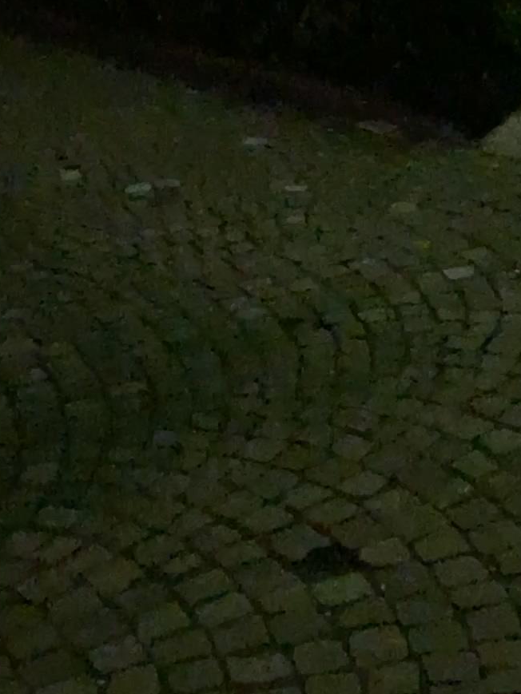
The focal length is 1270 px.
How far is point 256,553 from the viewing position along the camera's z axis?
2500mm

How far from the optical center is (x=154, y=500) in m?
2.75

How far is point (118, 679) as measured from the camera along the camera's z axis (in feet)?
7.14

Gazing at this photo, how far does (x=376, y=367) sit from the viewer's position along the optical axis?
323 centimetres

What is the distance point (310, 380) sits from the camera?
3.20 metres

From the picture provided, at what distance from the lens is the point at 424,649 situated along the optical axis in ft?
7.05

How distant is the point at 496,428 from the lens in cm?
285

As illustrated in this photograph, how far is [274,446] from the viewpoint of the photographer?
2903 millimetres
